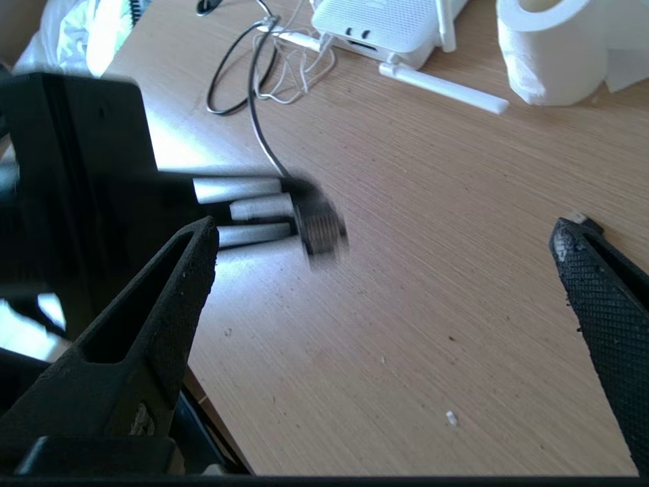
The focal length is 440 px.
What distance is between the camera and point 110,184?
16.4 centimetres

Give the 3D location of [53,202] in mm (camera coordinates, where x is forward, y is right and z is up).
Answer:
(158, -94, 14)

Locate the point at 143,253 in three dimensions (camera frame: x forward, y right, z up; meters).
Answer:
(0.169, -0.068, -0.004)

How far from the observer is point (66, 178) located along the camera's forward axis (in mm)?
155

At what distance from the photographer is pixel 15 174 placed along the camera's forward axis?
16.2 cm

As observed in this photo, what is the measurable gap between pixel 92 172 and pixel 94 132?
0.01 metres

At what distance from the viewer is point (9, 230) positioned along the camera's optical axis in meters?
0.16

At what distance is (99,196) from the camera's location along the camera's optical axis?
0.16 m

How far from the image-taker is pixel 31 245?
0.531 feet

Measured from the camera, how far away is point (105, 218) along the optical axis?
16.4 cm

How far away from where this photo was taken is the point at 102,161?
0.17 metres

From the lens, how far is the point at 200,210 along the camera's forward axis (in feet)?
0.53

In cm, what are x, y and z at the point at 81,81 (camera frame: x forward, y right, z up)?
(16.0, -8.6, 5.8)
